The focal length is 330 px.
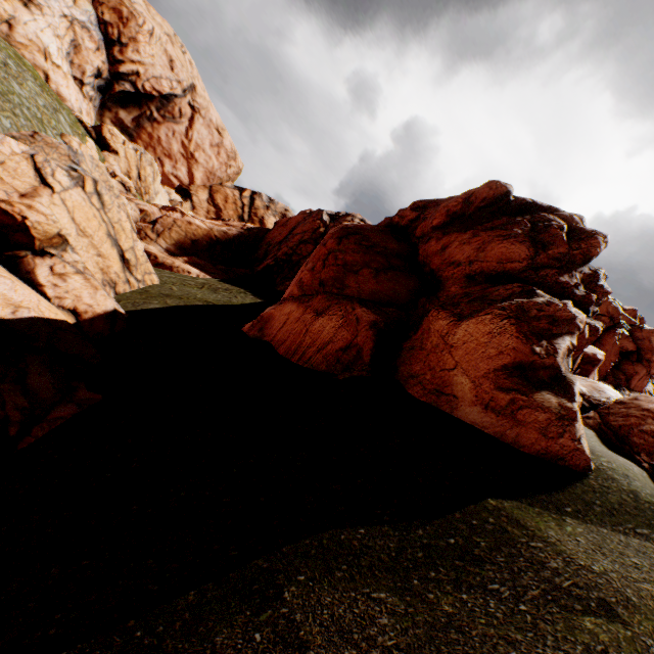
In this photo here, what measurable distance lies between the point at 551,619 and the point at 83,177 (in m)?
21.8

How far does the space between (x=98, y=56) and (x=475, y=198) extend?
5277cm

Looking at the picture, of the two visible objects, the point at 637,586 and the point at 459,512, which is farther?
the point at 459,512

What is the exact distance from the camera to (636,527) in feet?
13.7

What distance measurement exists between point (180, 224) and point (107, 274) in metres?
15.0

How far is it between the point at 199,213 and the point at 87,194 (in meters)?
40.6

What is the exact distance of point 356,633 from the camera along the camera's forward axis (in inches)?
115

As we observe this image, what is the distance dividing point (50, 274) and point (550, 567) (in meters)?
17.5

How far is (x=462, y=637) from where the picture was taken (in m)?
2.78

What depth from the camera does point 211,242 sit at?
106 feet

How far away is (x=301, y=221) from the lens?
34.8 metres

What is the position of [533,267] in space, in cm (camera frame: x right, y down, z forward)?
(546, -158, 862)

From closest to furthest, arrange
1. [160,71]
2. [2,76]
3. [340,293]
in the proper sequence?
[340,293], [2,76], [160,71]

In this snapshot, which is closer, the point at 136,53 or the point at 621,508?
the point at 621,508

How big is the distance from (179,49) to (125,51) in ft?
37.2

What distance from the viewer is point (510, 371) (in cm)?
641

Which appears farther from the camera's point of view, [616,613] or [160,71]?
[160,71]

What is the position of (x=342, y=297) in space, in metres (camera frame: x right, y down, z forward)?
(0.55, -1.00, 11.27)

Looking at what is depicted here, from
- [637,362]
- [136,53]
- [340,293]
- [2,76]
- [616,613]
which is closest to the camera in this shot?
[616,613]

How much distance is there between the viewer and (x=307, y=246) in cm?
3109

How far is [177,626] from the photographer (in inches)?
131

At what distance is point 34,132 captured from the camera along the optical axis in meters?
16.3

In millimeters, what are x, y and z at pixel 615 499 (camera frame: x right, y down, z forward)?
(4045, 2413, 4582)
